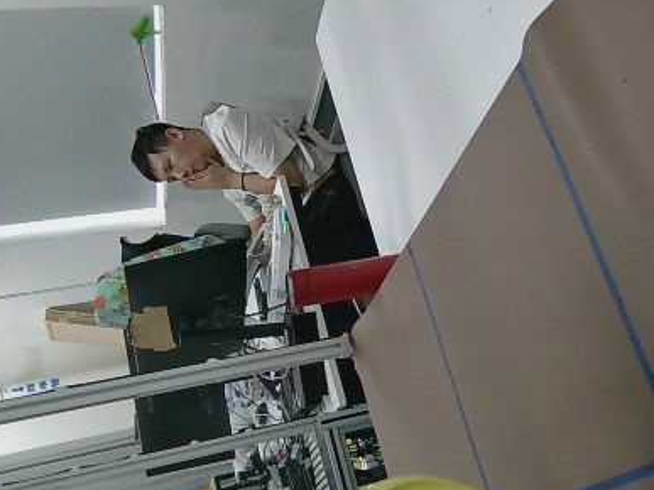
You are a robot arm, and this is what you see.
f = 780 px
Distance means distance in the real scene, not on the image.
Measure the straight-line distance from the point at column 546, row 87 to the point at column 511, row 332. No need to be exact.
28 centimeters.
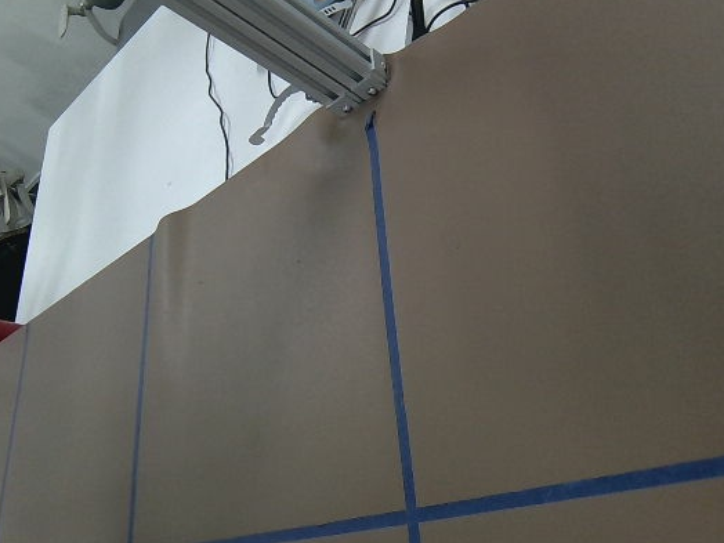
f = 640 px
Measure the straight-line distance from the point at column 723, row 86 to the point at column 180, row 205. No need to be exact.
86 centimeters.
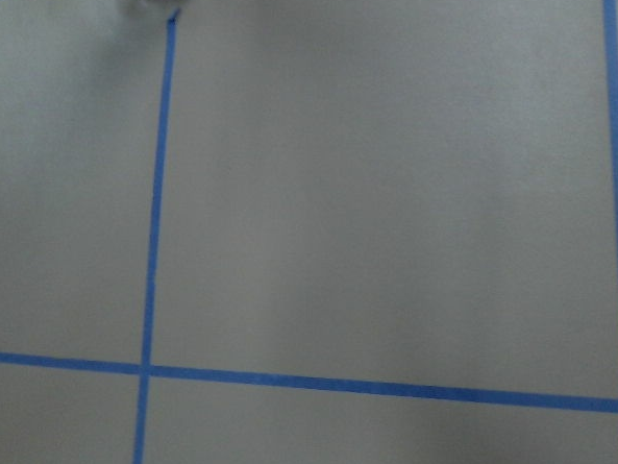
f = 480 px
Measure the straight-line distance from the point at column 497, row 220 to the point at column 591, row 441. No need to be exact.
17 centimeters.
